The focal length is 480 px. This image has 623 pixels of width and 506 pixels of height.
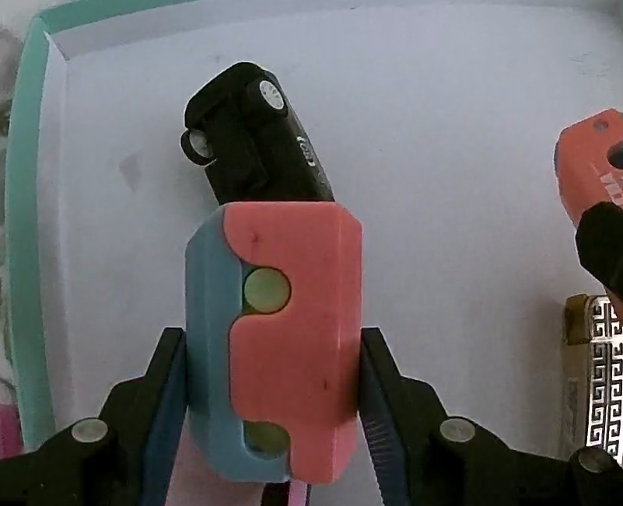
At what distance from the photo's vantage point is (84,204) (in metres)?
0.16

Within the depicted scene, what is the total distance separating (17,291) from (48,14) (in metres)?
0.11

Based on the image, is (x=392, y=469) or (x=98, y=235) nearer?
(x=392, y=469)

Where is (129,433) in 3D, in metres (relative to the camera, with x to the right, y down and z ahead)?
(-0.033, 0.034, 0.080)

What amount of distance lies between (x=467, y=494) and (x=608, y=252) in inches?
2.89

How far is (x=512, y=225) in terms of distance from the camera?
16.6 centimetres

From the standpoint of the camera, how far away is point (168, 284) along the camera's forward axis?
15.3cm

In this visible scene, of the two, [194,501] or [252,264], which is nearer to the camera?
[252,264]

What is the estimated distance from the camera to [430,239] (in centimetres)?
16.2

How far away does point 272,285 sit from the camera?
10.9 centimetres

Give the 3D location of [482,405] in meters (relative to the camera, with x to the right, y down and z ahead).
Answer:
(0.059, 0.052, 0.150)

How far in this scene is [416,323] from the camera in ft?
0.51

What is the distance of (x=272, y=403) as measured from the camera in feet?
0.35

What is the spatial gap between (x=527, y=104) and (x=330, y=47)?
8.6 centimetres

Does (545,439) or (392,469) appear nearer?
(392,469)

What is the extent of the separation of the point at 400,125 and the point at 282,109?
56mm

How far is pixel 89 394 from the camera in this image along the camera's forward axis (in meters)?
0.14

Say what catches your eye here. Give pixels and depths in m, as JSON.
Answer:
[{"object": "pink-and-blue plastic block", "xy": [278, 346], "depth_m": 0.108}, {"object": "teal-rimmed white tray", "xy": [20, 183], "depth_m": 0.134}]
